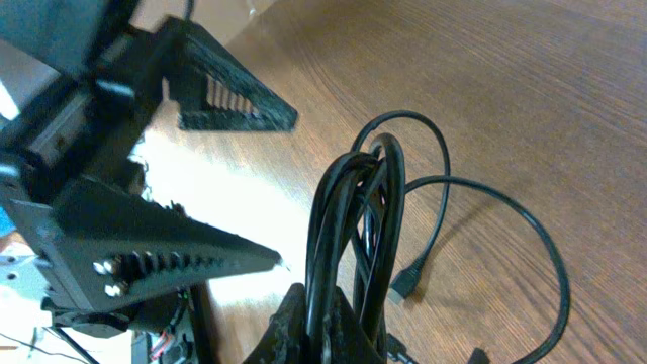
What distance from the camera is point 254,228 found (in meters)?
0.472

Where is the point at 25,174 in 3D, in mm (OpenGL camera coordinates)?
(-96, 2, -105)

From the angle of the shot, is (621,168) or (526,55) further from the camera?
(526,55)

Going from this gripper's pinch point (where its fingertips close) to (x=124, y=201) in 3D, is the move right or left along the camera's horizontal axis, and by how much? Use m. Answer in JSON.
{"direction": "left", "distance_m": 0.067}

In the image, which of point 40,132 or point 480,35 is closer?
point 40,132

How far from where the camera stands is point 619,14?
1.157ft

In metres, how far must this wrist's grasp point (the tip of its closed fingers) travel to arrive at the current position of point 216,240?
0.051

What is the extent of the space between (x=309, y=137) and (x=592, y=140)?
0.337 metres

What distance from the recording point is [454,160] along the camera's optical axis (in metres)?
0.368

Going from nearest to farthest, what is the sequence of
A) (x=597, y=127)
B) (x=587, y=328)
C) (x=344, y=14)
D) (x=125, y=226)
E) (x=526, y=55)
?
(x=125, y=226) < (x=587, y=328) < (x=597, y=127) < (x=526, y=55) < (x=344, y=14)

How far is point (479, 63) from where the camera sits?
0.412m

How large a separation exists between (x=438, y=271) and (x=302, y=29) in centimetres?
53.5

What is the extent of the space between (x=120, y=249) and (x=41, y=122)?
0.181 ft

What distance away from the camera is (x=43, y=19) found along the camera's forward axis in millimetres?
95

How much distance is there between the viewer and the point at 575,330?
0.831 feet

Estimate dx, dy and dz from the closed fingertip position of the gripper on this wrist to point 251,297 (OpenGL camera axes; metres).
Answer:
(-0.088, -0.114, -0.323)

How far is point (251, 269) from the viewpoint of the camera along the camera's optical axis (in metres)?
0.138

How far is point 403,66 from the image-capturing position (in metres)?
0.473

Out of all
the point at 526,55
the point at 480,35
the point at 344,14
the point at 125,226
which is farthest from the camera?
the point at 344,14

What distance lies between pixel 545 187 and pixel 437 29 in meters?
0.284

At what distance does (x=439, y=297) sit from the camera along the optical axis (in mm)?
311

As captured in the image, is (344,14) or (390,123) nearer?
(390,123)

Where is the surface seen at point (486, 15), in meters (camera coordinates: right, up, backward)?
(0.226, 0.225, -0.442)

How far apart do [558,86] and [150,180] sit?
2.288ft

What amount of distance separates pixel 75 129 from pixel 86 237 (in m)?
0.052

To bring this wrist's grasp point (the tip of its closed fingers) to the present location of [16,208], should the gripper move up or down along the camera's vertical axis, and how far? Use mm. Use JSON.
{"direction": "up", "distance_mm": 26}

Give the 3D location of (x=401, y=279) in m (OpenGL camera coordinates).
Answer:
(0.082, -0.099, -0.330)
